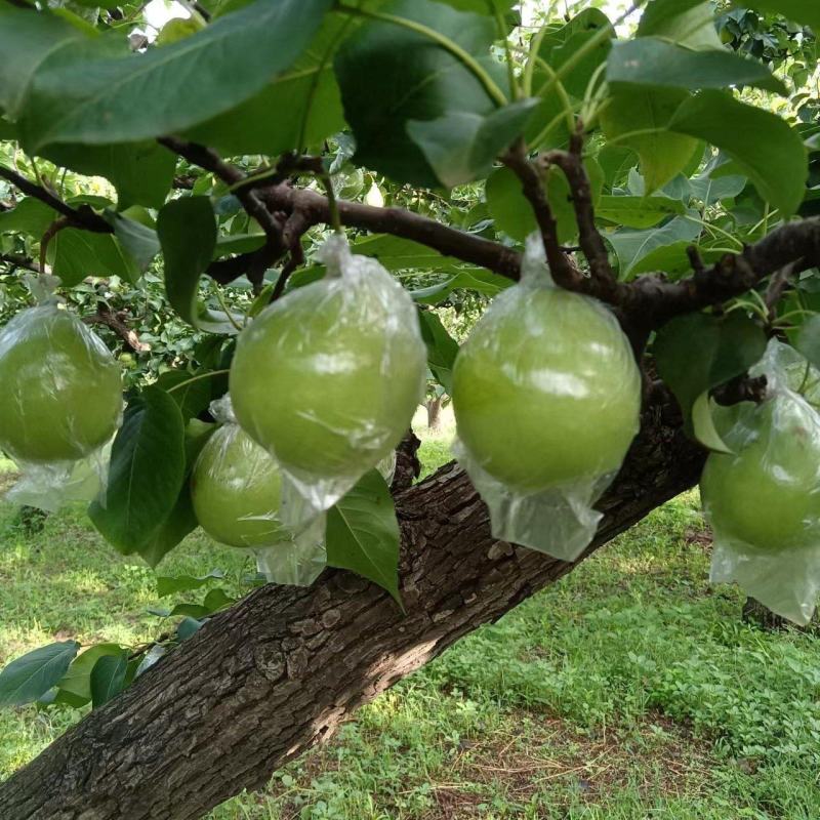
Q1. Given the brown branch at (x=400, y=228) and the transparent plastic wrapper at (x=545, y=409), return the one closer to the camera.
A1. the transparent plastic wrapper

Q2. How wide does the hand have to open to take the pale green fruit at (x=332, y=373)? Roughly is fine.
A2. approx. 8 centimeters

Q3. Tell me the width of the transparent plastic wrapper at (x=545, y=409) in the real world. Roughly is fine.
A3. approx. 8 centimeters

